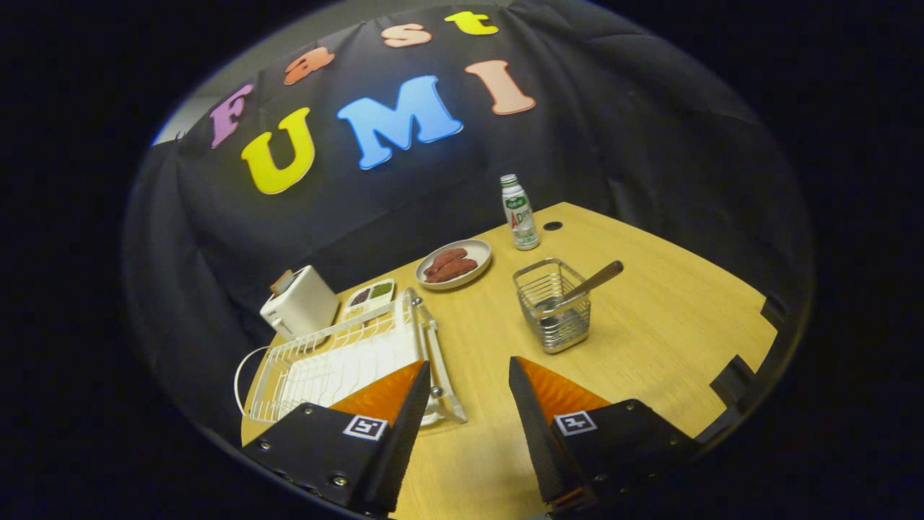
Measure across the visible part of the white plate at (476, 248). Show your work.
Actual size ~ 20.0 cm
Edges: (419, 282), (490, 246)
Apparent size = sqrt((490 - 419)**2 + (282 - 246)**2) = 80 px
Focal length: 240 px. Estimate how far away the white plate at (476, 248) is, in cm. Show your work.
Distance from the camera = focal length * actual size / apparent size = 240 * 20.0 / 80 = 60.0 cm
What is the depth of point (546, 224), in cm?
64.5
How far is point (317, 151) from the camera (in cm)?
56.6
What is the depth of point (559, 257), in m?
0.461
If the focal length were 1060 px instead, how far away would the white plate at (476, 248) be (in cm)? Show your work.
Distance from the camera = focal length * actual size / apparent size = 1060 * 20.0 / 80 = 265.0 cm
